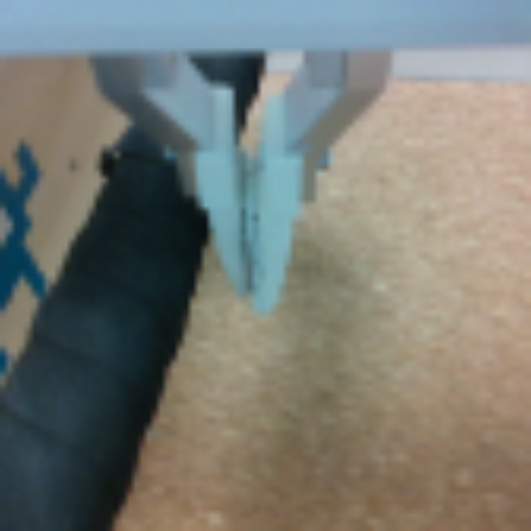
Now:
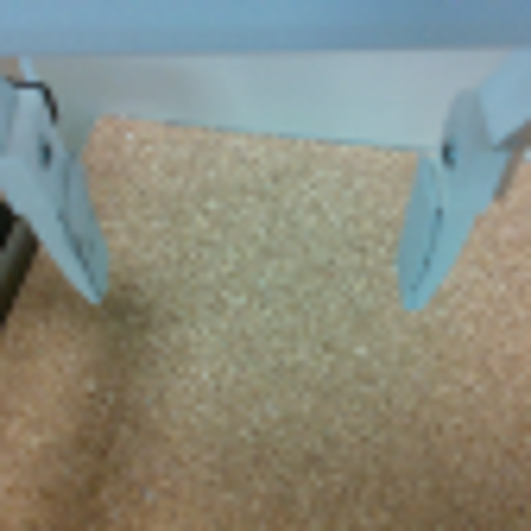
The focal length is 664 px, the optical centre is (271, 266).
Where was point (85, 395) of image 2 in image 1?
hidden
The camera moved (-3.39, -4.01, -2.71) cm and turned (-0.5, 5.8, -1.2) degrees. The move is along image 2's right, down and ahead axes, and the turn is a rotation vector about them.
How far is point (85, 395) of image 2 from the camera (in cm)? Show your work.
Match in image 1: hidden, so can't triangulate
Depth ≈ 34.9 cm
